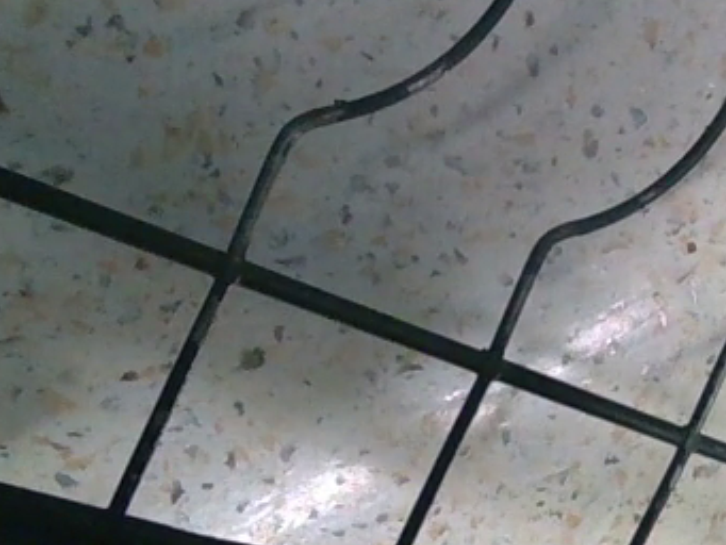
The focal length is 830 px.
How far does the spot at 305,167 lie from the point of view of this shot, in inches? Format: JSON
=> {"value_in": 4.8}
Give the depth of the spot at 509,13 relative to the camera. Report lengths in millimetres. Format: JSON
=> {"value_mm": 124}
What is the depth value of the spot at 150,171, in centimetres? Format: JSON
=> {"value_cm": 11.6}
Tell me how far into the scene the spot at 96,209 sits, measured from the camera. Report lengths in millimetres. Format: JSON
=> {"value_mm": 116}
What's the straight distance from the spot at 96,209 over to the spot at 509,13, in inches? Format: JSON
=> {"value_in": 2.6}
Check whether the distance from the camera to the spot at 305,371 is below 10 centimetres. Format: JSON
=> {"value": false}
